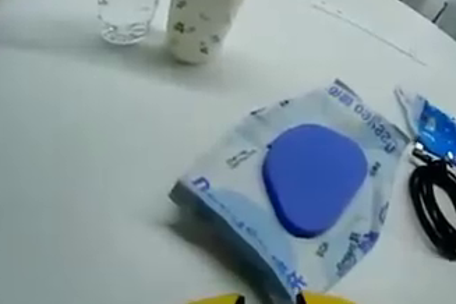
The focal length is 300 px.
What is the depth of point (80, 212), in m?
0.15
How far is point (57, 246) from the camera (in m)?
0.13
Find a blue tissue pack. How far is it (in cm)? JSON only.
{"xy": [296, 240], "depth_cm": 18.6}
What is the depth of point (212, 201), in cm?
15.4
